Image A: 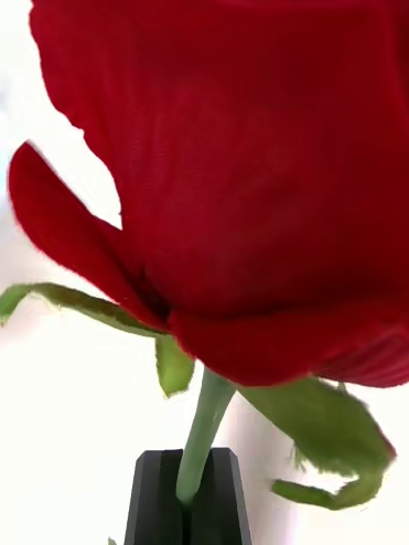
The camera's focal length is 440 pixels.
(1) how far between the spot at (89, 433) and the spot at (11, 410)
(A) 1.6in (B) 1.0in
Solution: (A)
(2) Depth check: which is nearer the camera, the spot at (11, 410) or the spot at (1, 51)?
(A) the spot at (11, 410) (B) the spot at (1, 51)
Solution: (B)
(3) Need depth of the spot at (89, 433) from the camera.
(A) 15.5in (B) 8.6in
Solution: (B)
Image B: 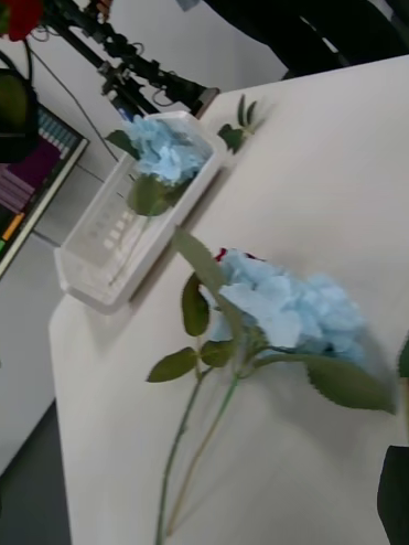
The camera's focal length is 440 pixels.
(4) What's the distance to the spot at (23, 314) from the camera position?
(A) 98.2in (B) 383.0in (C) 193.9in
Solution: (A)
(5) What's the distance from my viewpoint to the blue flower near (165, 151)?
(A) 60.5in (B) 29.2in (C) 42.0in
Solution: (B)
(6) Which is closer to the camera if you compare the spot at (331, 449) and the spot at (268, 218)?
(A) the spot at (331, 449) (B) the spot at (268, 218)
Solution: (A)
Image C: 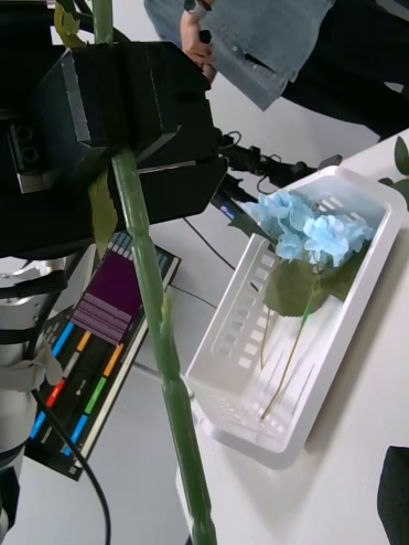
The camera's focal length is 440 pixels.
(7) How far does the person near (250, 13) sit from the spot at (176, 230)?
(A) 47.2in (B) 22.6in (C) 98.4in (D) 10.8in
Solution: (A)
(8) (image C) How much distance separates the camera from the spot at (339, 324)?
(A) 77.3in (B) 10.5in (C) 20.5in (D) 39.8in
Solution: (C)
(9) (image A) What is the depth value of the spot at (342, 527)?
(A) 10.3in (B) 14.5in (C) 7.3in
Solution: (A)
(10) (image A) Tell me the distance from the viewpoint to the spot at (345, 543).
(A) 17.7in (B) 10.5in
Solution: (B)
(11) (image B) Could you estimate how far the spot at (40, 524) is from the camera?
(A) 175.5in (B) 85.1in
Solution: (B)
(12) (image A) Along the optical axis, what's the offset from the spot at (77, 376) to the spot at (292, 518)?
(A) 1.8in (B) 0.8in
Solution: (A)
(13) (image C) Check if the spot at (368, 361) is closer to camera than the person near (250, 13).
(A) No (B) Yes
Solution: (B)
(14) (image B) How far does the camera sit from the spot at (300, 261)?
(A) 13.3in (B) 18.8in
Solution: (B)
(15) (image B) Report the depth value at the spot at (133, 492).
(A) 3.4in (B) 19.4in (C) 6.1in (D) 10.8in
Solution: (B)
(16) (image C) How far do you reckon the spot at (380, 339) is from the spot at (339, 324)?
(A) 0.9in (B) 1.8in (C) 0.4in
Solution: (B)
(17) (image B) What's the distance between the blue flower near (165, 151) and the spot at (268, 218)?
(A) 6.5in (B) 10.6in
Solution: (B)
